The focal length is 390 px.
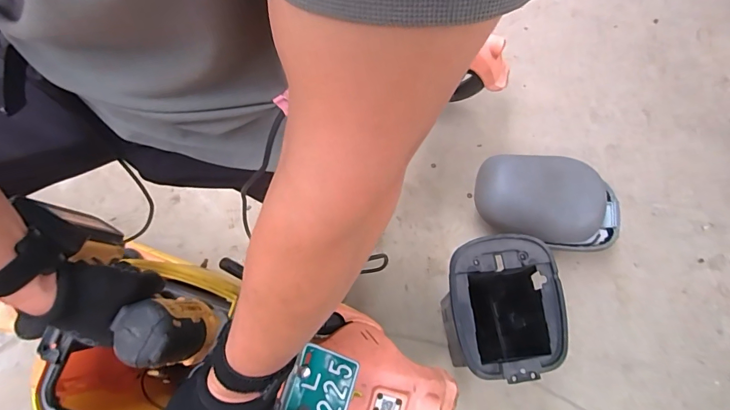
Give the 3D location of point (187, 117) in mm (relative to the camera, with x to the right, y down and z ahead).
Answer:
(-136, -67, 302)

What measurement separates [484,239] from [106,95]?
2.447 ft

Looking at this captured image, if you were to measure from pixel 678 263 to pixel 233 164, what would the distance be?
1.393 metres

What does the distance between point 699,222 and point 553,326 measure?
818mm

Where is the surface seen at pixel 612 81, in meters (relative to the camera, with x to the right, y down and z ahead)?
(1.005, -0.499, 1.556)

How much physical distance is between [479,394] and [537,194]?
0.584 metres

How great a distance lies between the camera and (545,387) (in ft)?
3.458

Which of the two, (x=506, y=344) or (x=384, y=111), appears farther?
(x=506, y=344)

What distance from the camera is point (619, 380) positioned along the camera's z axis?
105.8 cm

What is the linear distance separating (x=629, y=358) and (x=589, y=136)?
2.498 ft

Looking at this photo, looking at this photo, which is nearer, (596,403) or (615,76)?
(596,403)

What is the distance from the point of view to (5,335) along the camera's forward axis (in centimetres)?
109.4

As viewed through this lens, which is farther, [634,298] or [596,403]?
[634,298]

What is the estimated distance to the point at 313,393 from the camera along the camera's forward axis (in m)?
0.590

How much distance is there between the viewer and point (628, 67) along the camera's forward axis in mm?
1592

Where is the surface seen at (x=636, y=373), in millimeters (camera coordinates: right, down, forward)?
(762, 473, 1062)

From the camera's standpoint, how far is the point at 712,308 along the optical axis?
1.110 metres

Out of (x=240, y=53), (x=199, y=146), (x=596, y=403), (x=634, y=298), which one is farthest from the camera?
(x=634, y=298)

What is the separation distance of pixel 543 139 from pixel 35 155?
4.795 feet

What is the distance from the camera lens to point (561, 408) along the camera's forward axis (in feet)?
3.382

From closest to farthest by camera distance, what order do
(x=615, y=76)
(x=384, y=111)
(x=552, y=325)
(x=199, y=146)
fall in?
(x=384, y=111) → (x=199, y=146) → (x=552, y=325) → (x=615, y=76)

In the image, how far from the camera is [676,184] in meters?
1.300

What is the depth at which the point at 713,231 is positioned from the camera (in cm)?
121.9
